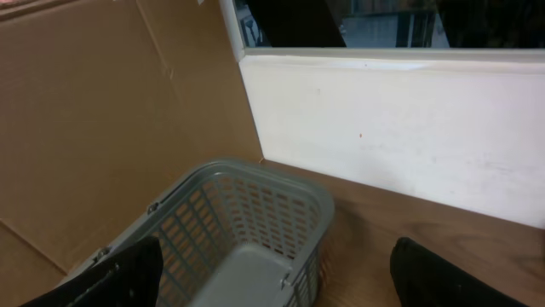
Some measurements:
Input: How do the spot at pixel (329, 159) and the spot at pixel (512, 205) compare, which is closer to the camera?
Output: the spot at pixel (512, 205)
Input: How do the spot at pixel (27, 272) and the spot at pixel (283, 92) compare, which is closer to the camera?
Output: the spot at pixel (27, 272)
Input: How do the spot at pixel (57, 203) and the spot at pixel (335, 125) compare, which is closer to the camera?
Output: the spot at pixel (57, 203)
Input: Let me know the depth of the spot at pixel (291, 191). Measure in meters.
Output: about 0.486 m
